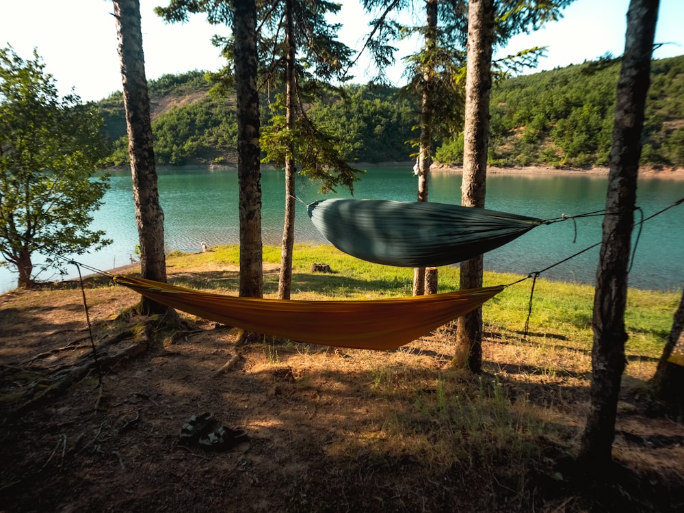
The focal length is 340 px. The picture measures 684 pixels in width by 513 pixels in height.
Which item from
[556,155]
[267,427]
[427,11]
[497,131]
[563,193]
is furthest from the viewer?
[556,155]

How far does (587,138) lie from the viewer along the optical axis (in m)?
37.8

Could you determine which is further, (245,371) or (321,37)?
(321,37)

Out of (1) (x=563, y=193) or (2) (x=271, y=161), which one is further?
(1) (x=563, y=193)

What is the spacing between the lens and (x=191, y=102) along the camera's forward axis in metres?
62.2

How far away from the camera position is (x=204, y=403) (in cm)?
247

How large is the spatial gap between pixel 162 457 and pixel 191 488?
32cm

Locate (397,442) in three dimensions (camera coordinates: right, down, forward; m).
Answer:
(0.33, 1.13, 2.04)

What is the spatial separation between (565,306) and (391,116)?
48.1m

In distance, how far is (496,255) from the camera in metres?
11.6

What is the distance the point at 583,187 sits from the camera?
27.4 metres

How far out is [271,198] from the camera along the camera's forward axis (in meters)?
25.6

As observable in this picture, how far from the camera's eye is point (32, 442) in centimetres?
193

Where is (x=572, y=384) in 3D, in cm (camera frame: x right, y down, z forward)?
(206, 114, 299)

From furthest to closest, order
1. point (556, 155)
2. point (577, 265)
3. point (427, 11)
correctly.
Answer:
point (556, 155) → point (577, 265) → point (427, 11)

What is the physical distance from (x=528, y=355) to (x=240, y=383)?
303cm

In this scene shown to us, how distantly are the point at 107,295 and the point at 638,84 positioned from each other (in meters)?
6.67

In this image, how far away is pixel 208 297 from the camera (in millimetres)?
2285

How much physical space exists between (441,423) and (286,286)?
10.4ft

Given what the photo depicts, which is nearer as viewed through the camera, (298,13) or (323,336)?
(323,336)

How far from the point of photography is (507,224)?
1.76m

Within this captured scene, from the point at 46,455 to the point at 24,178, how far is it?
23.2ft

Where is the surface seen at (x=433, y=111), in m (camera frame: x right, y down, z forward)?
(1.23, -1.94, 4.47)
